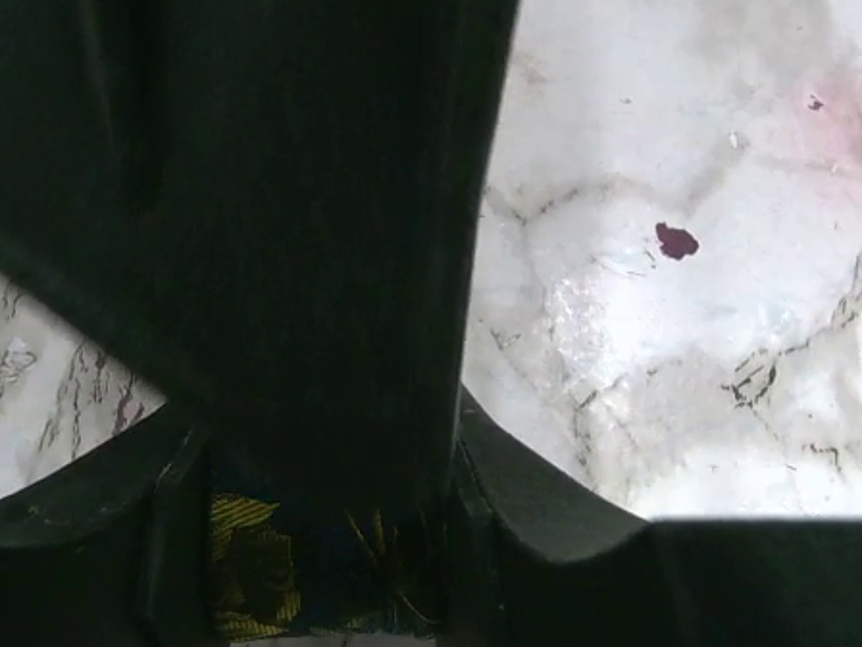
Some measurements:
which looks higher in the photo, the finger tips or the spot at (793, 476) the finger tips
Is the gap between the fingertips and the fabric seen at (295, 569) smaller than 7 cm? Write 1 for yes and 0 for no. 1
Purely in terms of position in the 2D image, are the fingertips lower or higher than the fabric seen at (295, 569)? higher
